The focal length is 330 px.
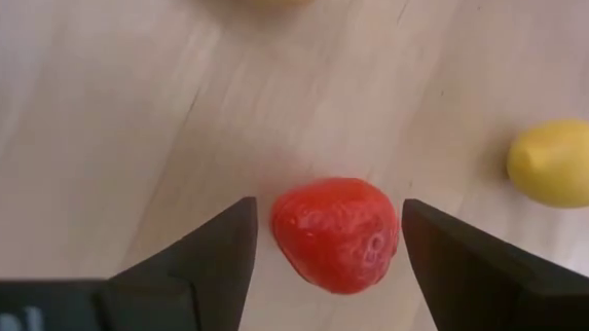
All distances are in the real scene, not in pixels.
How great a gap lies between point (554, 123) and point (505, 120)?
0.024 m

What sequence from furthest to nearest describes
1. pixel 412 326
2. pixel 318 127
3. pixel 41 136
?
1. pixel 412 326
2. pixel 318 127
3. pixel 41 136

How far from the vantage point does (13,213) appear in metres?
0.113

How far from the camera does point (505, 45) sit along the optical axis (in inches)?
6.73

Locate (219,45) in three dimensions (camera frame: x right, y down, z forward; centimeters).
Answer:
(-2.9, -4.6, 12.7)

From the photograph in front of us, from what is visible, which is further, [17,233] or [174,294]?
[17,233]

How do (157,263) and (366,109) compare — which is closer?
(157,263)

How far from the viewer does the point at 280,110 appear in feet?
0.452

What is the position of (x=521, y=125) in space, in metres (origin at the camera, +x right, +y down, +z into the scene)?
(0.125, -0.022, 0.181)

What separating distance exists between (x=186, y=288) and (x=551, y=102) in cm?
21.7

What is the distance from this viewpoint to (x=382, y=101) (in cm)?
15.2

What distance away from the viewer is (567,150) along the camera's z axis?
0.146 metres

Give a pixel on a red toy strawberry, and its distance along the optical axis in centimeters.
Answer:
(336, 235), 10.9 centimeters

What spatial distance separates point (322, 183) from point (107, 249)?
0.083 metres

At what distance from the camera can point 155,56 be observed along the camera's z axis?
121 millimetres

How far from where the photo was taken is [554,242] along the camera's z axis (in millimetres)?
200

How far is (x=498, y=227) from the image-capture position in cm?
18.4
